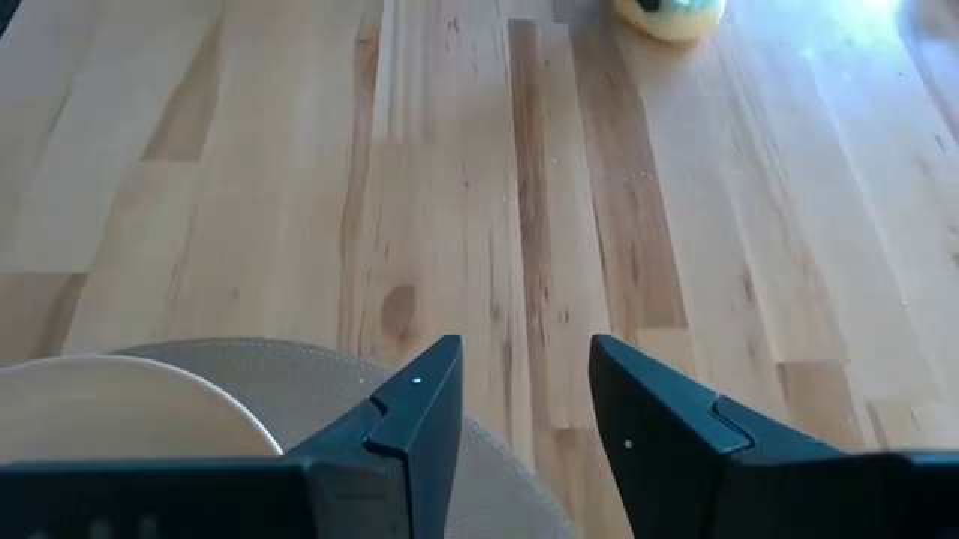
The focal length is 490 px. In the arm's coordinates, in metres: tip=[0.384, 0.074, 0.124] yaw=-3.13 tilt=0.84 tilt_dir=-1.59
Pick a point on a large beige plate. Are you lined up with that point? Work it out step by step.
Large beige plate: at (92, 406)
Going straight down, the gripper lands at: (502, 438)
Gap right in the picture ≈ -0.167 m
Gap up in the picture ≈ 0.006 m
Picture right, in the arm's axes = (cos(yaw), sin(yaw)) = (cos(-3.13), sin(-3.13)) = (-1.000, -0.012)
Picture up, in the arm's axes = (-sin(yaw), cos(yaw)) = (0.012, -1.000)
Move = gap right × picture right + gap up × picture up = -0.167 × (-1.000, -0.012) + 0.006 × (0.012, -1.000) = (0.167, -0.004) m
Goal = tip + move = (0.384, 0.074) + (0.167, -0.004) = (0.551, 0.070) m
Length of the move = √(0.167² + (-0.004)²) = 0.167 m
Lined up (within 0.02 m)? 0.167 ≥ 0.02, so no
